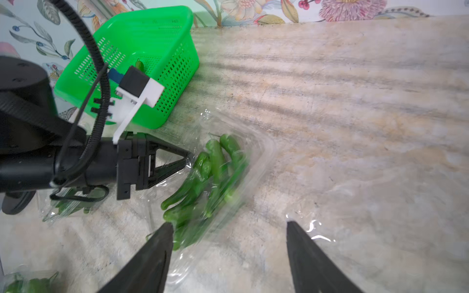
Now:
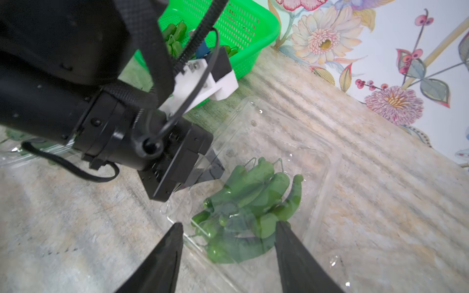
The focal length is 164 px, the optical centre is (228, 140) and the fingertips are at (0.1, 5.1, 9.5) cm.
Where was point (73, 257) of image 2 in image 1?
[110, 268]
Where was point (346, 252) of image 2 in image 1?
[319, 192]
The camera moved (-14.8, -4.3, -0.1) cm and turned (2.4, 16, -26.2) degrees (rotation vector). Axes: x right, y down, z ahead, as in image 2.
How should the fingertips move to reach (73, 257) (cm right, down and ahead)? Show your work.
Match in image 1: (110, 268)
Lens distortion: small
Corrected for the turn = (110, 268) rotated by (-2.4, -16, 26.2) degrees = (-61, 225)
Parallax in x = -61 - 73 = -134 px
Pixels from centre = -61 - 228 = -289 px
Depth = (focal length · move right - pixels from centre · move ahead) / parallax = (164 · (-14.8) - (-289) · (-0.1)) / (-134) = (-2427.2 - 28.9) / (-134) = -2456.1 / (-134) = 18.3 cm
Right of the camera ≈ -17.3 cm
Down from the camera ≈ 12.2 cm
From the fingertips = (right, down, depth) - fingertips = (-17.3, 12.2, 18.3) - (0.1, 5.1, 9.5) = (-17.4, 7.1, 8.8) cm
Between the fingers? no
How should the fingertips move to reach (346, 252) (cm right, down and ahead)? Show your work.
Match in image 1: (319, 192)
Lens distortion: small
Corrected for the turn = (319, 192) rotated by (-2.4, -16, 26.2) degrees = (238, 218)
Parallax in x = 238 - 346 = -108 px
Pixels from centre = 238 - 228 = 10 px
Depth = (focal length · move right - pixels from centre · move ahead) / parallax = (164 · (-14.8) - 10 · (-0.1)) / (-108) = (-2427.2 - (-1)) / (-108) = -2426.2 / (-108) = 22.5 cm
Right of the camera ≈ 16.2 cm
Down from the camera ≈ 14.4 cm
From the fingertips = (right, down, depth) - fingertips = (16.2, 14.4, 22.5) - (0.1, 5.1, 9.5) = (16.1, 9.3, 13.0) cm
Between the fingers? no
